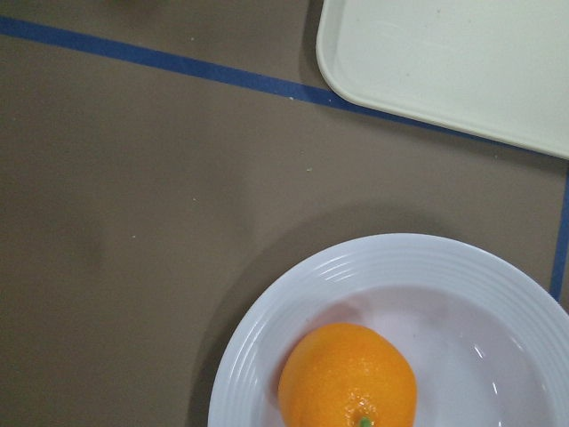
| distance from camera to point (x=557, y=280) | 292 millimetres |
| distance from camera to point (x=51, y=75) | 235 millimetres |
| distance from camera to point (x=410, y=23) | 268 millimetres |
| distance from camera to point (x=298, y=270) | 232 millimetres |
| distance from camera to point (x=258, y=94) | 255 millimetres |
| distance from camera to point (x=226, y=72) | 251 millimetres |
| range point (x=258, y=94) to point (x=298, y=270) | 111 millimetres |
